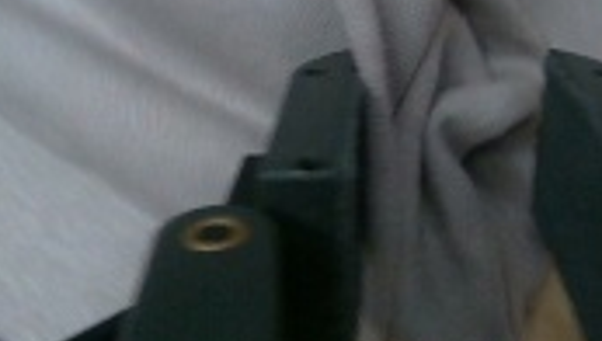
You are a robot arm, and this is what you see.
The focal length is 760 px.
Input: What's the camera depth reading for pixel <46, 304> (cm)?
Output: By my estimate, pixel <46, 304> is 10.5 centimeters from the camera.
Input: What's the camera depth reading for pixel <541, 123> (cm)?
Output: By my estimate, pixel <541, 123> is 9.4 centimeters from the camera.
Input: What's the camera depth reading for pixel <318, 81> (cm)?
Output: By my estimate, pixel <318, 81> is 9.4 centimeters from the camera.
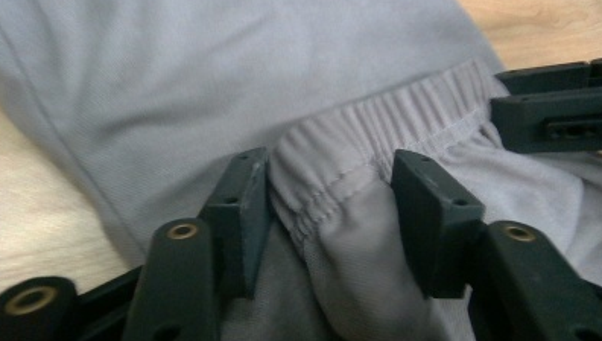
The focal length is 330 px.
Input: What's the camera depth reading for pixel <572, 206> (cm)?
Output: By my estimate, pixel <572, 206> is 12.2 centimeters from the camera.
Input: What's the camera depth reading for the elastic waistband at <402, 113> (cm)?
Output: By my estimate, the elastic waistband at <402, 113> is 12.5 centimeters from the camera.
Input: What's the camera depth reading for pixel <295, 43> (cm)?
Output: By my estimate, pixel <295, 43> is 13.3 centimeters from the camera.
